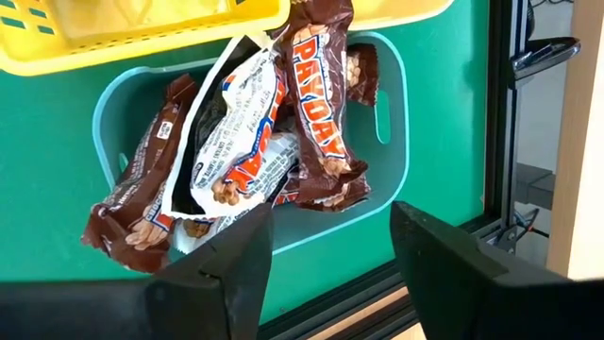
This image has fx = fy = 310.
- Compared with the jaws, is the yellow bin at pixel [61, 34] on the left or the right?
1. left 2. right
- 1
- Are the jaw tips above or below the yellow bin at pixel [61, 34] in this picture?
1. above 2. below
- 2
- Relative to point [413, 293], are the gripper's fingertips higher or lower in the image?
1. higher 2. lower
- 1
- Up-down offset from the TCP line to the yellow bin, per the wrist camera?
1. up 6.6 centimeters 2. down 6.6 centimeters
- 1
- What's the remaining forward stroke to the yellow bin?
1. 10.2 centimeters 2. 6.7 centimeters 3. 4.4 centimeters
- 2
